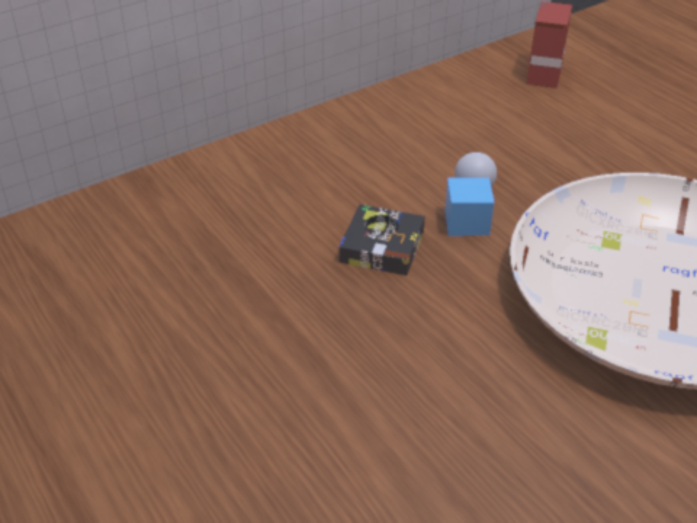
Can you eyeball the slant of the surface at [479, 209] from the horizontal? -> ~87 degrees
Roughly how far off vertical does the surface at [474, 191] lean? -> ~90 degrees
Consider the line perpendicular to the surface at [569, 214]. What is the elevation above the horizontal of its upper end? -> ~53 degrees
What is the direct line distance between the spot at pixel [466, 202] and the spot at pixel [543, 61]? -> ~285 millimeters
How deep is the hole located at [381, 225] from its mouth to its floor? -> ~9 millimeters
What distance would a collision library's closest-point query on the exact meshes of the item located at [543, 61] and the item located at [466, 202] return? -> ~241 millimeters
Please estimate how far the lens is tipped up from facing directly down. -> ~49 degrees
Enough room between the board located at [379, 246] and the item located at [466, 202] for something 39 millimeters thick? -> no
